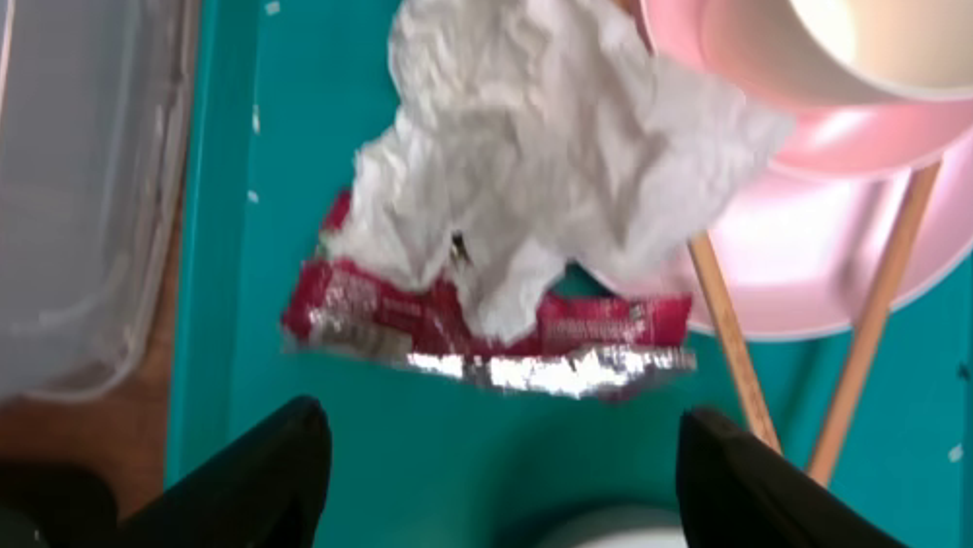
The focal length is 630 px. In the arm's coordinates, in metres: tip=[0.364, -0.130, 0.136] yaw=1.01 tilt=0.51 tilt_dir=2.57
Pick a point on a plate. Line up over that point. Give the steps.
Plate: pixel (801, 232)
Spot straight below the gripper: (500, 333)
Gap right in the image ≈ 0.109 m
Gap up in the image ≈ 0.033 m
Image right, in the arm's axes = (cos(yaw), sin(yaw)) = (cos(1.01), sin(1.01)) = (0.532, 0.847)
Image up, in the arm's axes = (-sin(yaw), cos(yaw)) = (-0.847, 0.532)
Move = gap right * image right + gap up * image up = 0.109 * (0.532, 0.847) + 0.033 * (-0.847, 0.532) = (0.030, 0.110) m
New position = tip + move = (0.364, -0.130) + (0.030, 0.110) = (0.394, -0.020) m
Distance to move = sqrt(0.030^2 + 0.110^2) = 0.114 m
Lined up already (within 0.02 m)? 0.114 >= 0.02, so no
